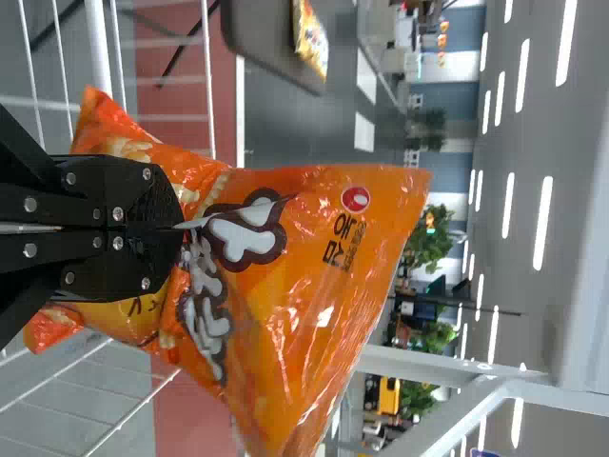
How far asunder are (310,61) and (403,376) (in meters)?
1.106

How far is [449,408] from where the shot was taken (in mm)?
210

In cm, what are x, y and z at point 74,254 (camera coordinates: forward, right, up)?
(10.8, -6.8, -0.8)

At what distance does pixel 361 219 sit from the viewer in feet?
0.545

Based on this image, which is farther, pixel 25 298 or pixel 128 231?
pixel 128 231

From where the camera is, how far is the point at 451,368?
0.256 meters

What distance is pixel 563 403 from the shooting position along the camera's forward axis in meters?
0.239

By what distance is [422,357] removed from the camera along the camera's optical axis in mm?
268

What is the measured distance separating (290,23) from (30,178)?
113.8cm

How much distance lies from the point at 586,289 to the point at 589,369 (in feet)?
0.178

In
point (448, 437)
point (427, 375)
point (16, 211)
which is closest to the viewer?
point (16, 211)

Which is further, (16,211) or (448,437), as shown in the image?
(448,437)

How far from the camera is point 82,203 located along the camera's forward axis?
11.2cm

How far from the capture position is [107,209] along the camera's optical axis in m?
0.122

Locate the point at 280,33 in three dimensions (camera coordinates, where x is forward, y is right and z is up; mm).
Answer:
(1025, -78, 530)

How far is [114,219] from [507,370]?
0.850ft

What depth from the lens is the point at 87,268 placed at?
0.384ft

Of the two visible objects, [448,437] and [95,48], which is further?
[95,48]

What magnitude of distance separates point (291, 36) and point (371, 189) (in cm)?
106.8

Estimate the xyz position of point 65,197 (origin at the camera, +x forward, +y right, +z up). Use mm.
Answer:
(107, -70, 8)

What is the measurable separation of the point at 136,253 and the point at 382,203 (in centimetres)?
10.5

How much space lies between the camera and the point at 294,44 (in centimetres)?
109.5

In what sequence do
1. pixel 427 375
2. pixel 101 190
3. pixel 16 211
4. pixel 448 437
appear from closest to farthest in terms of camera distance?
pixel 16 211, pixel 101 190, pixel 448 437, pixel 427 375
